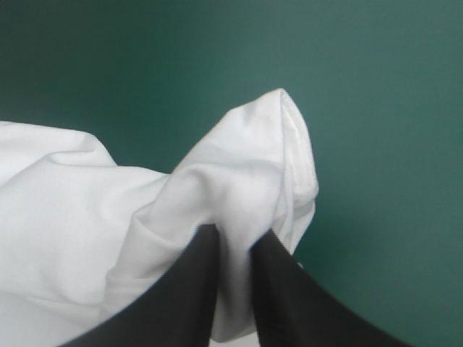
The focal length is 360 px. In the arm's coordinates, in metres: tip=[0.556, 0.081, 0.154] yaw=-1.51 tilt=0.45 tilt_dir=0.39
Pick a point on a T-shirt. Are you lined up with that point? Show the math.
T-shirt: pixel (239, 181)
Where the gripper would land: (234, 250)
Offset right in the picture ~ 0.003 m
Offset up in the picture ~ 0.024 m
Picture right, in the arm's axes = (cos(yaw), sin(yaw)) = (cos(-1.51), sin(-1.51)) = (0.061, -0.998)
Picture up, in the arm's axes = (-sin(yaw), cos(yaw)) = (0.998, 0.061)
Move = offset right * picture right + offset up * picture up = 0.003 * (0.061, -0.998) + 0.024 * (0.998, 0.061) = (0.024, -0.002) m
Goal = tip + move = (0.556, 0.081) + (0.024, -0.002) = (0.580, 0.079) m
Length of the move = sqrt(0.024**2 + (-0.002)**2) = 0.024 m
Lined up (within 0.02 m)? 0.024 >= 0.02, so no
